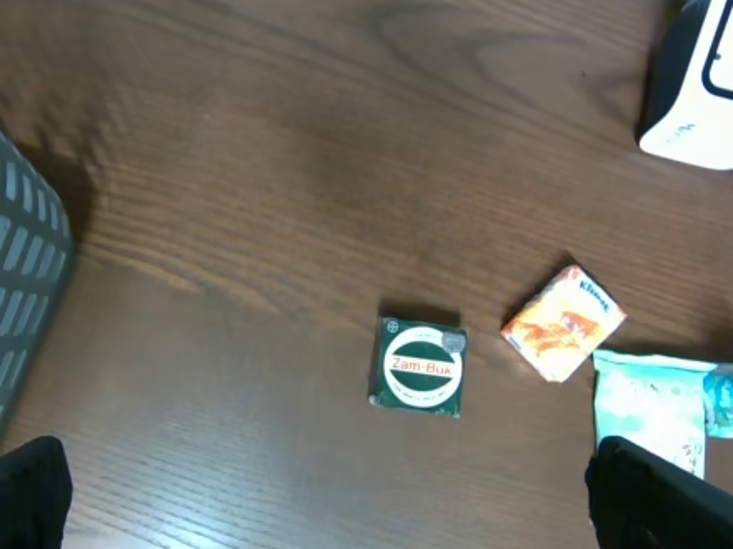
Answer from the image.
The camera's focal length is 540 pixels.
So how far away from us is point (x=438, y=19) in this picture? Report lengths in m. 0.458
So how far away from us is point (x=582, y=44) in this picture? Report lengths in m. 0.473
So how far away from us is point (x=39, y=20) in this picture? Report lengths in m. 0.411
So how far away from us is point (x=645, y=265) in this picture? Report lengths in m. 0.451
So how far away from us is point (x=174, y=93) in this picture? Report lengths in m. 0.418
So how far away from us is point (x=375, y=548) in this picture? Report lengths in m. 0.389
